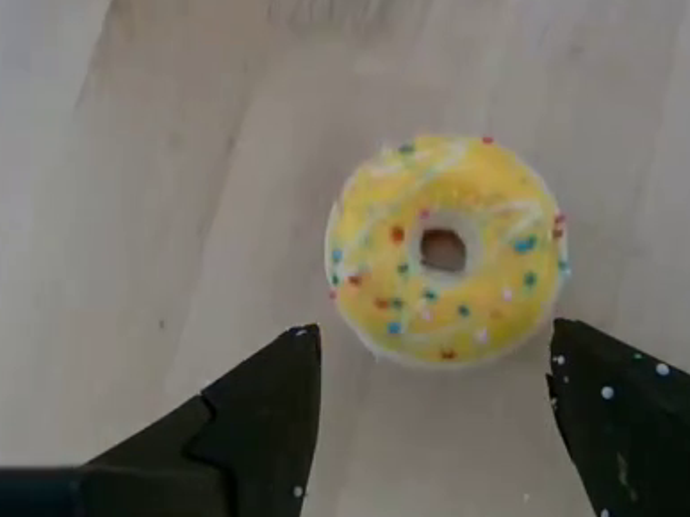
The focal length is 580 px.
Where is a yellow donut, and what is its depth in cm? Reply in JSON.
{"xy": [434, 318], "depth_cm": 10.6}
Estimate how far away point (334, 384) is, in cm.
13.0
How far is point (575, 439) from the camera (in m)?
0.09
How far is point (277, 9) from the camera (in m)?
0.15
